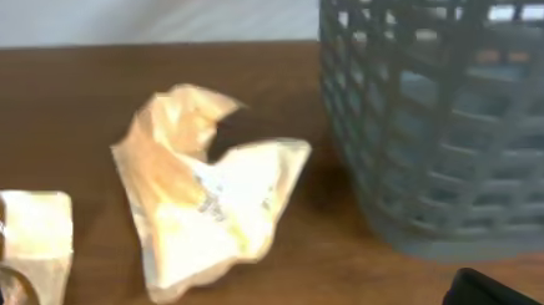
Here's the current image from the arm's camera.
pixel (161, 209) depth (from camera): 29 cm
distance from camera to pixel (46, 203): 28 cm
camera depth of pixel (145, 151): 31 cm
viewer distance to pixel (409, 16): 20 cm
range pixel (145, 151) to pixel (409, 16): 21 cm
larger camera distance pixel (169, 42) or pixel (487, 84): pixel (169, 42)
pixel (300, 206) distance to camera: 34 cm
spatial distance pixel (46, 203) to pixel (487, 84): 28 cm
